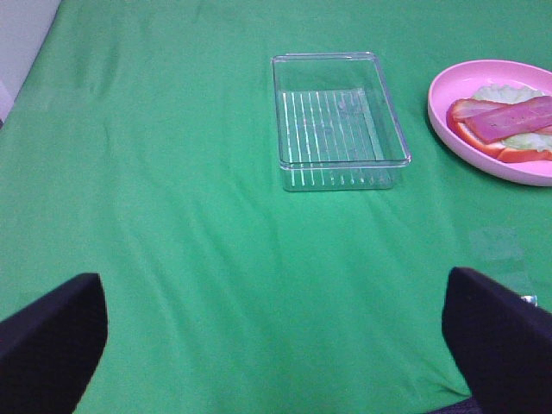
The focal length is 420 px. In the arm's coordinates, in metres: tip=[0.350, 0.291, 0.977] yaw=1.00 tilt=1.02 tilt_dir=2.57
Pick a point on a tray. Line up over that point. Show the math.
Tray: pixel (341, 164)
Going straight down, the gripper lands: below the image
Error right in the image ≈ 0.076 m
Error up in the image ≈ 0.234 m
Image right, in the arm's axes = (cos(yaw), sin(yaw)) = (cos(1.00), sin(1.00)) = (0.540, 0.841)
Image up, in the arm's axes = (-sin(yaw), cos(yaw)) = (-0.841, 0.540)
Move = error right × image right + error up × image up = 0.076 × (0.540, 0.841) + 0.234 × (-0.841, 0.540) = (-0.156, 0.190) m
Goal = tip + move = (0.350, 0.291) + (-0.156, 0.190) = (0.194, 0.481) m
Length of the move = √((-0.156)² + 0.190²) = 0.246 m
Lined up to begin with (within 0.02 m)? 0.246 ≥ 0.02, so no
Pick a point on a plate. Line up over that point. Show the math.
Plate: pixel (483, 164)
Going straight down, the gripper lands: below the image
Error right in the image ≈ 0.235 m
Error up in the image ≈ 0.256 m
Image right, in the arm's axes = (cos(yaw), sin(yaw)) = (cos(1.00), sin(1.00)) = (0.540, 0.841)
Image up, in the arm's axes = (-sin(yaw), cos(yaw)) = (-0.841, 0.540)
Move = error right × image right + error up × image up = 0.235 × (0.540, 0.841) + 0.256 × (-0.841, 0.540) = (-0.088, 0.336) m
Goal = tip + move = (0.350, 0.291) + (-0.088, 0.336) = (0.262, 0.627) m
Length of the move = √((-0.088)² + 0.336²) = 0.347 m
Lined up to begin with (within 0.02 m)? 0.347 ≥ 0.02, so no
